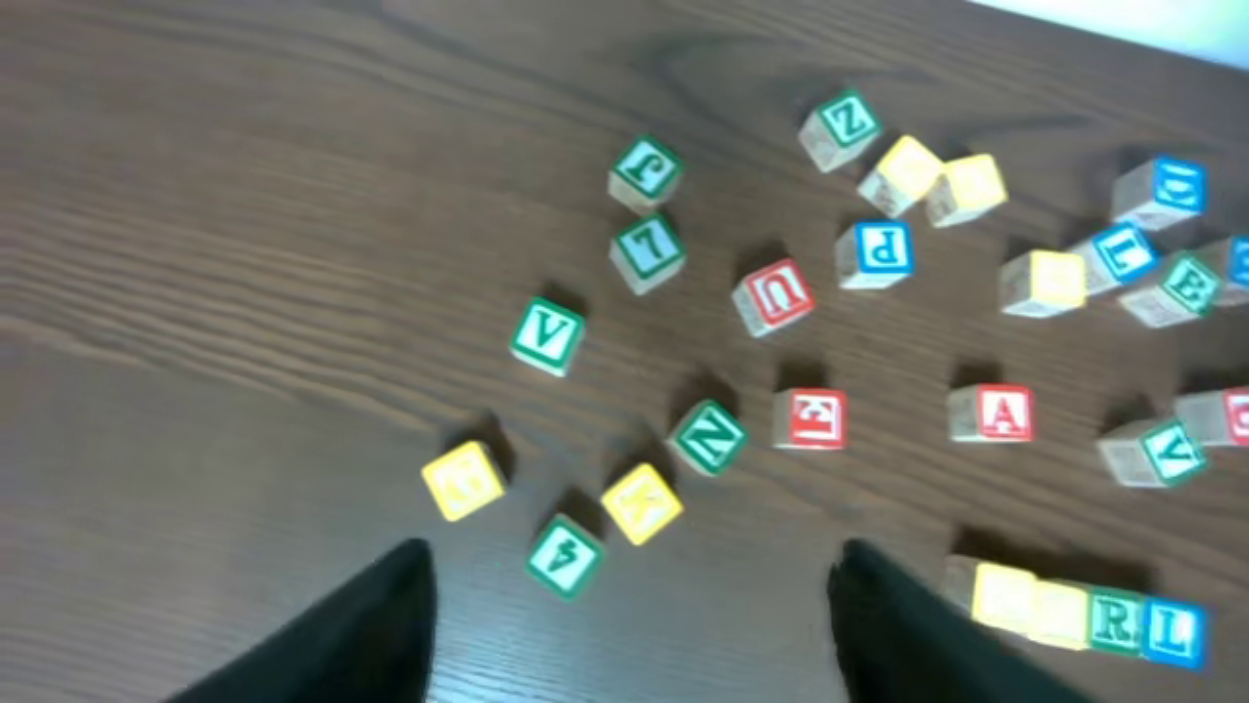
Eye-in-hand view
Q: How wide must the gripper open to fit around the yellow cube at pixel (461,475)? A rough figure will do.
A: I'd estimate 0.03 metres.
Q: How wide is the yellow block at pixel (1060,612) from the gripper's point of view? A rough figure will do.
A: The yellow block at pixel (1060,612): about 0.03 metres.
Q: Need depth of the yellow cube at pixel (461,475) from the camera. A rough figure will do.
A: About 0.31 metres.
